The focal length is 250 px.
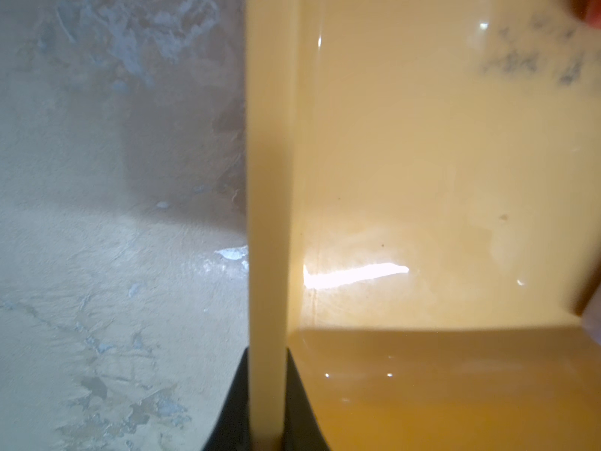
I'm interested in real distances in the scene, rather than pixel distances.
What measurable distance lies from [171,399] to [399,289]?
0.525 ft

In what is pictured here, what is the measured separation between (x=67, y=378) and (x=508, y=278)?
26.9cm

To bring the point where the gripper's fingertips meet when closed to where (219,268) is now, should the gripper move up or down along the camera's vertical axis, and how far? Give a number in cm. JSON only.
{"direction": "up", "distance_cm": 2.6}

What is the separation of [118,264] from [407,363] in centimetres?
17.5

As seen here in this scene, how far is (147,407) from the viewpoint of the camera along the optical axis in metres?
0.163

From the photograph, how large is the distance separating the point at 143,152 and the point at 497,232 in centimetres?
17.9

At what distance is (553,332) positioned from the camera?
0.162m

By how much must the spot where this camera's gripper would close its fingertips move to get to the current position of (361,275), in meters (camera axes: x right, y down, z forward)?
(0.043, -0.024, 0.043)

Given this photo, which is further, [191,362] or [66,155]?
[191,362]

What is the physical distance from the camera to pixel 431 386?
157 mm

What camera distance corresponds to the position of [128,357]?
0.490 ft

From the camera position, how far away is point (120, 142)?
11.0 cm

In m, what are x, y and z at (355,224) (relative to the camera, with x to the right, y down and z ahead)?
(0.026, -0.001, 0.129)

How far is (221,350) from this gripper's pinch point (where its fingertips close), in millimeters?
74

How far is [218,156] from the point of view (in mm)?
118

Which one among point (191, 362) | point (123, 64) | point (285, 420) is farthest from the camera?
point (191, 362)

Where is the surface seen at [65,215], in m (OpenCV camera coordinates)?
(-0.122, -0.005, 0.118)

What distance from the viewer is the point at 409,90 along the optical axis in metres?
0.113

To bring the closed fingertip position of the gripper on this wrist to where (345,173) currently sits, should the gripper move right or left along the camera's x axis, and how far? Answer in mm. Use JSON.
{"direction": "right", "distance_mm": 32}

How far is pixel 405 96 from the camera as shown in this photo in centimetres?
11.4

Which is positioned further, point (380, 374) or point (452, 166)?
point (380, 374)

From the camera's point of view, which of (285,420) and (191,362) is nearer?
(285,420)

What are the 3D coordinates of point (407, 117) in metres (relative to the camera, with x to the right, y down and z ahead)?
(0.046, -0.045, 0.116)

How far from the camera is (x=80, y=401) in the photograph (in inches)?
6.15

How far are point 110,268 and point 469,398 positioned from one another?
21.2 centimetres

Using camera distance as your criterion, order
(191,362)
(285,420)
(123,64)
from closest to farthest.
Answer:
(285,420), (123,64), (191,362)

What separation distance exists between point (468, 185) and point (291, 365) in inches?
4.43
